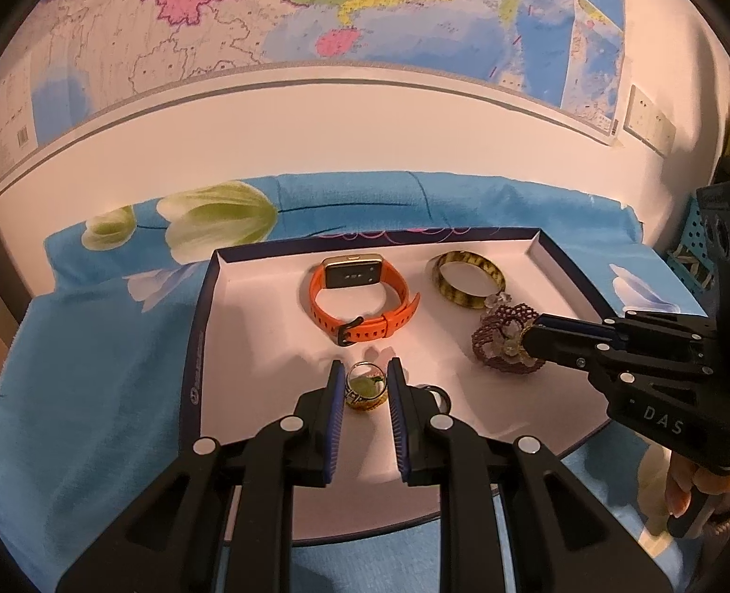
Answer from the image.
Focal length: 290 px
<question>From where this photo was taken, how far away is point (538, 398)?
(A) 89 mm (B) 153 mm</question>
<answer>B</answer>
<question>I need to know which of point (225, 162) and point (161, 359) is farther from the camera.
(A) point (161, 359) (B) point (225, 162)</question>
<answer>B</answer>
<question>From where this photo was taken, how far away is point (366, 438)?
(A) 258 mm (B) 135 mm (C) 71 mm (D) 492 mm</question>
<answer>B</answer>
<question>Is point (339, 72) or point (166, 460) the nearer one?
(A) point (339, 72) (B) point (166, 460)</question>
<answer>B</answer>
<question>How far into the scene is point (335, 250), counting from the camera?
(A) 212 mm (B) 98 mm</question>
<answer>A</answer>
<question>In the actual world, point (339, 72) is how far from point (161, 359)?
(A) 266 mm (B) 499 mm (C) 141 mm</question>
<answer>A</answer>
